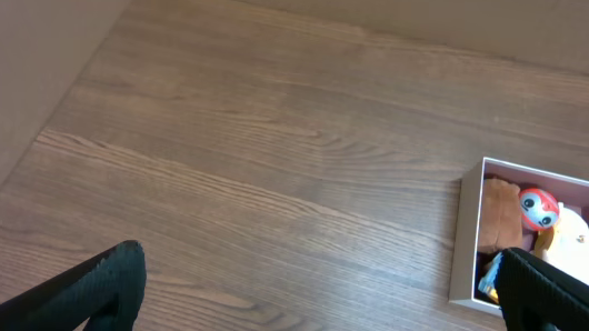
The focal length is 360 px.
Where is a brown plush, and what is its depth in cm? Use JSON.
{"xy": [501, 214], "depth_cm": 47.8}
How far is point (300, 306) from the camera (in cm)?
50.5
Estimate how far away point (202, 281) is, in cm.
51.8
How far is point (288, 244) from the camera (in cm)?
54.2
